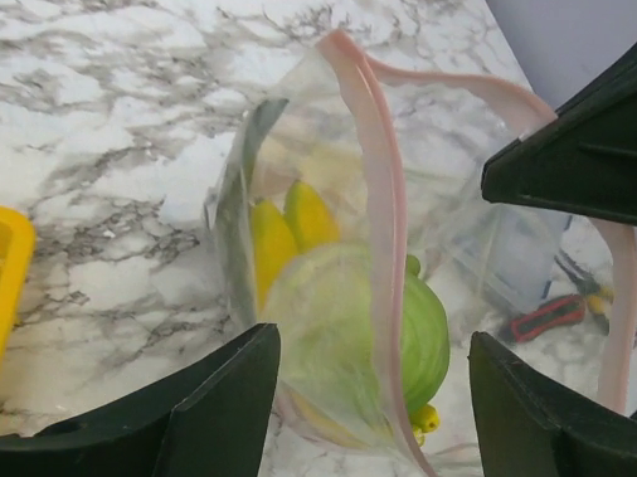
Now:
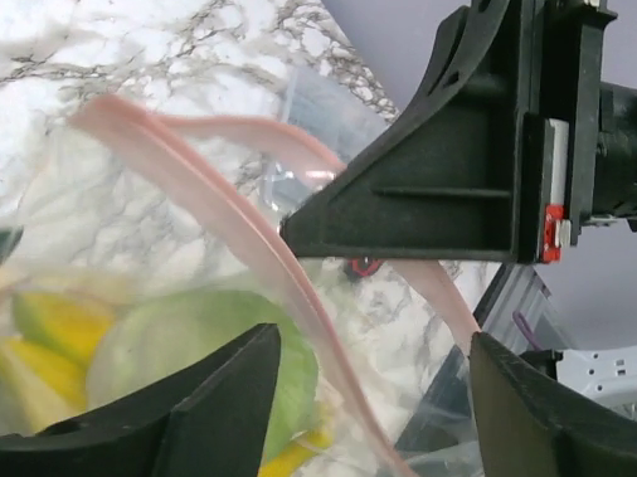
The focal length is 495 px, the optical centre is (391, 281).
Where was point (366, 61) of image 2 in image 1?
hidden
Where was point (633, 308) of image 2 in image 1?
out of view
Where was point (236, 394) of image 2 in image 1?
on the gripper
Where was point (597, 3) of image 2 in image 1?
out of view
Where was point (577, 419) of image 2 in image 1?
on the gripper
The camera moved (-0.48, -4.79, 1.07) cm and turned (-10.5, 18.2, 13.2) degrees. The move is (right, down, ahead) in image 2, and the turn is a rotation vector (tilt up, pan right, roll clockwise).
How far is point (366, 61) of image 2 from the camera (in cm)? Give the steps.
In image 1: hidden, so can't triangulate
Depth: about 76.0 cm
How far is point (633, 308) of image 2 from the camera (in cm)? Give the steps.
In image 1: out of view, so can't triangulate
Depth: about 80.2 cm
